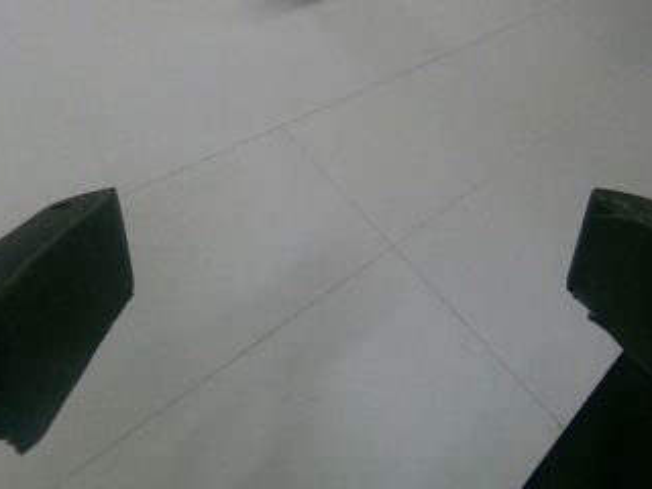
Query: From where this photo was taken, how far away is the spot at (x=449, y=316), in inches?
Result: 8.1
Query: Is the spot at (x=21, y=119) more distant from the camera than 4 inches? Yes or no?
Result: Yes
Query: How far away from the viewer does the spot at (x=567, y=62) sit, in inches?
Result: 13.5
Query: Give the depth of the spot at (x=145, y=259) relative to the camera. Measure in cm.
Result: 18.9
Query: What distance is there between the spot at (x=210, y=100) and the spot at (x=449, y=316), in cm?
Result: 17.1
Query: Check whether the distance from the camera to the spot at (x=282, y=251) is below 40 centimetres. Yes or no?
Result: Yes
